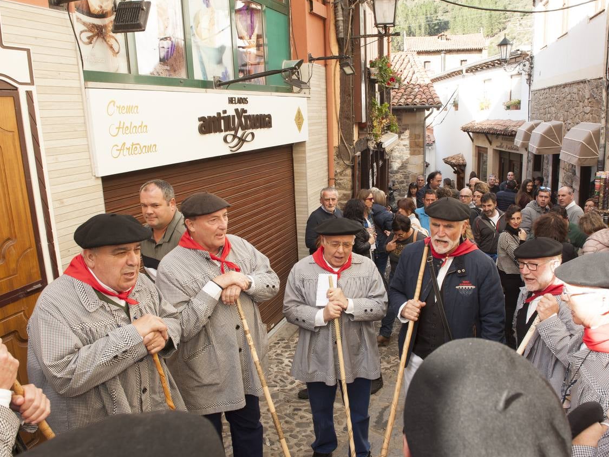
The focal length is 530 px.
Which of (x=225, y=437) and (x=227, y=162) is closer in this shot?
(x=225, y=437)

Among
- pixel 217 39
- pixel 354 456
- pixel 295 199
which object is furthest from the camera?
pixel 295 199

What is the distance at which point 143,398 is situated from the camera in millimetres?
2919

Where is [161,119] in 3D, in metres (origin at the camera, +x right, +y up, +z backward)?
(-1.34, 1.02, -5.00)

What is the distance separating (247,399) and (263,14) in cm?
543

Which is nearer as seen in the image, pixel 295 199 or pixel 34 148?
pixel 34 148

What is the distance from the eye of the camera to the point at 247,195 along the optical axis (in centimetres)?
689

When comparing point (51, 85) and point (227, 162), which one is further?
point (227, 162)

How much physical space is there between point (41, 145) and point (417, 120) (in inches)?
568

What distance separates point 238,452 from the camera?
3.78 meters

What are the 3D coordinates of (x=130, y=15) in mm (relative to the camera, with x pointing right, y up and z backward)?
(-1263, 1542, -3879)

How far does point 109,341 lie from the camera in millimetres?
2668

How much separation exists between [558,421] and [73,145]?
12.3 ft

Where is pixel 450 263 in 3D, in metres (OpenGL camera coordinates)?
(1.05, -0.25, -3.78)

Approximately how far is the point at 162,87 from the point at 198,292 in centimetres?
250

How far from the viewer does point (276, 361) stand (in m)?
6.27

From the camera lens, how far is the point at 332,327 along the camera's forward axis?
3887 mm

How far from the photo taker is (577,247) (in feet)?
19.6

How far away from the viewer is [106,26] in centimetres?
452

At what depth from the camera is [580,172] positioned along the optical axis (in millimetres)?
13217

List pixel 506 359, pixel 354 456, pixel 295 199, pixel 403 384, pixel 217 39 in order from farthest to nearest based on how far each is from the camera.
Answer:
pixel 295 199, pixel 217 39, pixel 403 384, pixel 354 456, pixel 506 359

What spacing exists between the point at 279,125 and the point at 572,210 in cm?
436

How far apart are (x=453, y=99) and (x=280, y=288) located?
86.1 ft
